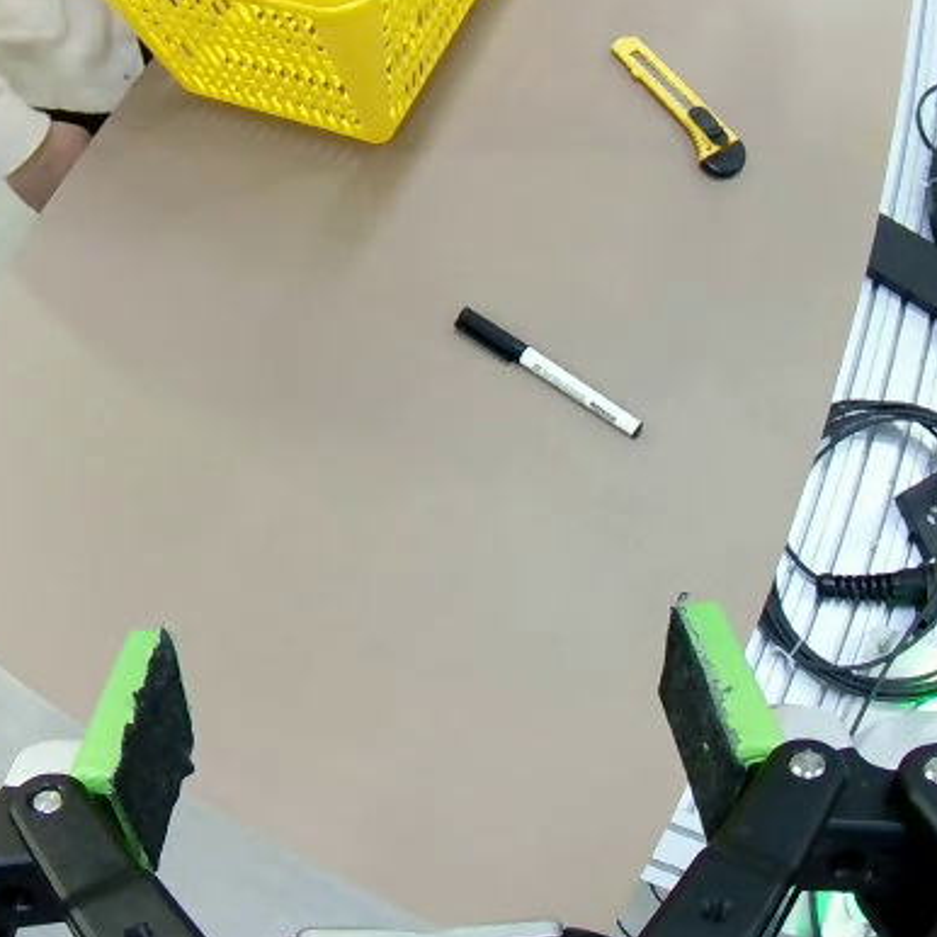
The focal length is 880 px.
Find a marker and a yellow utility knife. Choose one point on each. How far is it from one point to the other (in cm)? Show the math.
Marker: pixel (479, 328), depth ≈ 55.6 cm
Yellow utility knife: pixel (722, 154), depth ≈ 57.9 cm
Difference in the image plane ≈ 21.8 cm
Depth difference = 57.9 - 55.6 = 2.3 cm
Total distance = √(difference in the image plane² + depth difference²) = √(21.8² + 2.3²) = 21.9 cm
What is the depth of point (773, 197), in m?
0.572
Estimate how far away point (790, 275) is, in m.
0.548
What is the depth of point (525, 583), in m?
0.500
